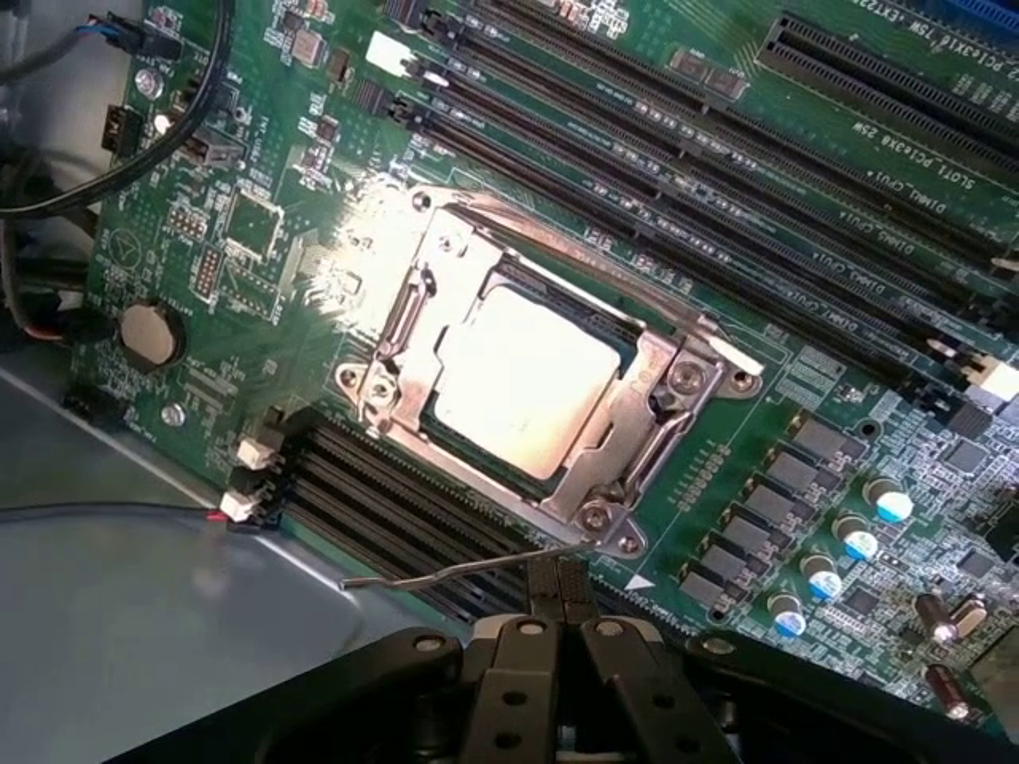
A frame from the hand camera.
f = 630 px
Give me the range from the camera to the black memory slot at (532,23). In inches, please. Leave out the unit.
5.6
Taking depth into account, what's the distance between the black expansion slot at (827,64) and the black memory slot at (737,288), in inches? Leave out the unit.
1.9
